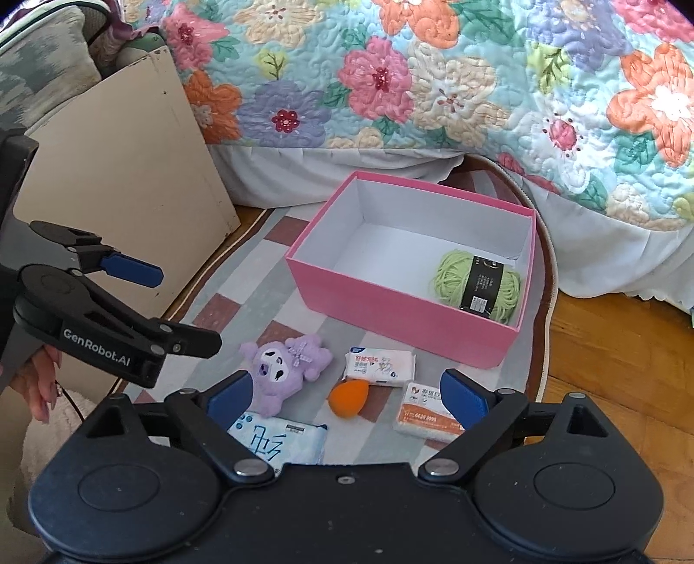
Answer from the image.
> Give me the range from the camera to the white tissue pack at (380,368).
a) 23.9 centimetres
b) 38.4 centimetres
b
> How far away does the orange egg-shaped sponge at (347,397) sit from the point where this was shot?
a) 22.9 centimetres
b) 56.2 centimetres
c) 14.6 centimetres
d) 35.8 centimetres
d
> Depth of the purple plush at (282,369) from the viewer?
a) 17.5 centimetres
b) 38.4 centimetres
b
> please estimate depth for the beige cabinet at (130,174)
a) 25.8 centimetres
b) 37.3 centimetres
b
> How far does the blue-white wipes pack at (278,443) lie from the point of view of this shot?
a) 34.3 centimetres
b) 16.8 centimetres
a
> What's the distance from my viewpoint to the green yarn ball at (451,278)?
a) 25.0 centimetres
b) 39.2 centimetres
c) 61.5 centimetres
b
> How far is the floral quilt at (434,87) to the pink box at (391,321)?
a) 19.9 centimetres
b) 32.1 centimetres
b
